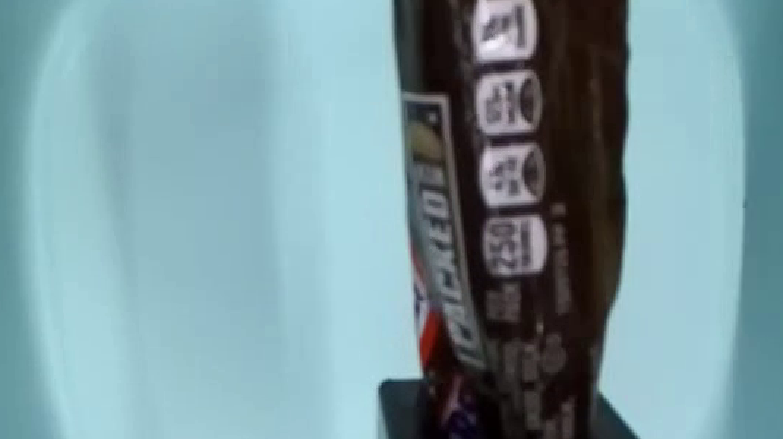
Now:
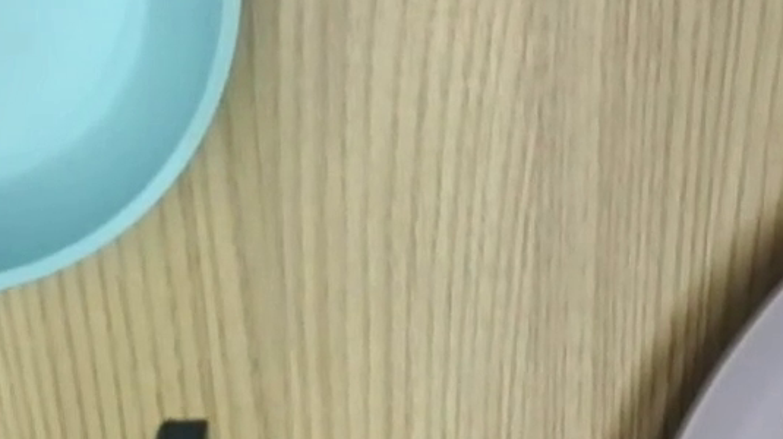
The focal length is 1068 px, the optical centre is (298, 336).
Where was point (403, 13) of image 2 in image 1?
out of view
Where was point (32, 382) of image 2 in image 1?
out of view
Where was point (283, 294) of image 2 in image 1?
out of view
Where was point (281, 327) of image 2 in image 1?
out of view
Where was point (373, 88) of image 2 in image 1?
out of view
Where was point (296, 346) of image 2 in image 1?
out of view
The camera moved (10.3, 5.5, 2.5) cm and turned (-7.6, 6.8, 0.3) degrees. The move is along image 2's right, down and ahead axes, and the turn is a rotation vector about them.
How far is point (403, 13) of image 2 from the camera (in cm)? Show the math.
Same point in image 1: out of view, so can't triangulate
Estimated depth: about 25.1 cm
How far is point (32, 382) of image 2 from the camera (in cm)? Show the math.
Same point in image 1: out of view, so can't triangulate
Estimated depth: about 26.4 cm
